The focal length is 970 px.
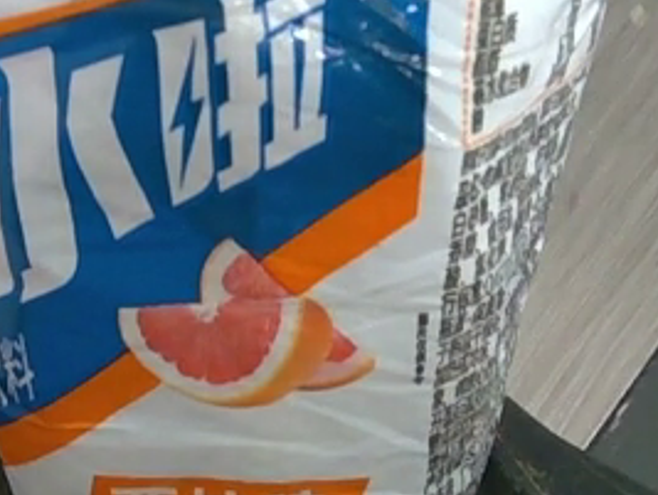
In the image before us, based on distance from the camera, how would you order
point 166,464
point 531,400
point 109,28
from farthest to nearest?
point 531,400 → point 166,464 → point 109,28

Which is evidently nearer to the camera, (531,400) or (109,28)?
(109,28)

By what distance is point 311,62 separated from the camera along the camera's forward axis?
2.50 inches

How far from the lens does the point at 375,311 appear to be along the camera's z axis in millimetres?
76

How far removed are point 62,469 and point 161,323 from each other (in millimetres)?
21

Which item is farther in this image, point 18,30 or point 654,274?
point 654,274

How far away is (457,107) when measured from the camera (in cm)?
6.7

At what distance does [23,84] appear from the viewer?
0.066m

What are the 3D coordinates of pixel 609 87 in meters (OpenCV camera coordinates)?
(0.125, -0.072, 0.441)

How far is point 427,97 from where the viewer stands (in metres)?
0.066

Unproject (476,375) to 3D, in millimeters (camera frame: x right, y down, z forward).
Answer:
(13, 11, 85)

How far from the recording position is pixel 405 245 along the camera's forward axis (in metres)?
0.073

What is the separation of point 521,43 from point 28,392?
1.93 inches

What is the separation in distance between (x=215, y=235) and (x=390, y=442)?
0.088 feet

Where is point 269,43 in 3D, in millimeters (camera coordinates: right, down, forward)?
(-4, -13, 63)

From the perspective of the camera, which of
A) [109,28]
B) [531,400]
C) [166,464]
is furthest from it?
[531,400]

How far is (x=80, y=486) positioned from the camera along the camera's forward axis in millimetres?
88

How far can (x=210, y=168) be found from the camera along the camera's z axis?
0.225 ft

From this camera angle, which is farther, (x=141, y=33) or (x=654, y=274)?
(x=654, y=274)

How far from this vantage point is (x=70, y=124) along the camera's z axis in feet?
0.220

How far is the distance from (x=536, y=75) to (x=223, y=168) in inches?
0.91

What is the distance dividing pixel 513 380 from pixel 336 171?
0.363 metres

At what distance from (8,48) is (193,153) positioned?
1.4cm
